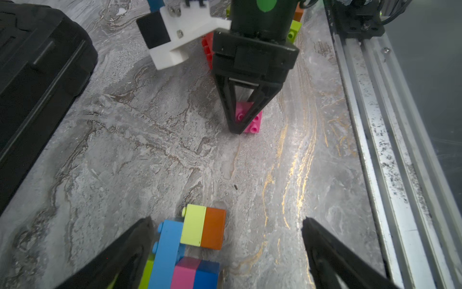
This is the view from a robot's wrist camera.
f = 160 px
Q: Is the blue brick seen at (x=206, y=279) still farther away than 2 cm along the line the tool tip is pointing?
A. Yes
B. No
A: B. No
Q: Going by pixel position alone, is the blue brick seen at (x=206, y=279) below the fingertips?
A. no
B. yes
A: B. yes
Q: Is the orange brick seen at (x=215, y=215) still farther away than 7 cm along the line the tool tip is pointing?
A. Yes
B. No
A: B. No
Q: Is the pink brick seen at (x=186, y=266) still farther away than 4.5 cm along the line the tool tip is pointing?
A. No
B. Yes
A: A. No
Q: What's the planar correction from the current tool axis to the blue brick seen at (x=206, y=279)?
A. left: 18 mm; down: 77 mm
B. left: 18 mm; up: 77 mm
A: A. left: 18 mm; down: 77 mm
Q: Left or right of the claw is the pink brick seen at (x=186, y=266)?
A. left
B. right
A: A. left
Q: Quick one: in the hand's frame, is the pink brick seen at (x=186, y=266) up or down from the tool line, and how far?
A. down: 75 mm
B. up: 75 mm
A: A. down: 75 mm
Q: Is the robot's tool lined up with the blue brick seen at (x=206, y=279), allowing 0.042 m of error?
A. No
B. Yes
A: A. No
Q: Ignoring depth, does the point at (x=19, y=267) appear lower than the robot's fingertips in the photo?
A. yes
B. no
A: A. yes
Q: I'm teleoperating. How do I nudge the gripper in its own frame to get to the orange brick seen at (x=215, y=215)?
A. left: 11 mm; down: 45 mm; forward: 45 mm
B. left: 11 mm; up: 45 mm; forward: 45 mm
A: A. left: 11 mm; down: 45 mm; forward: 45 mm
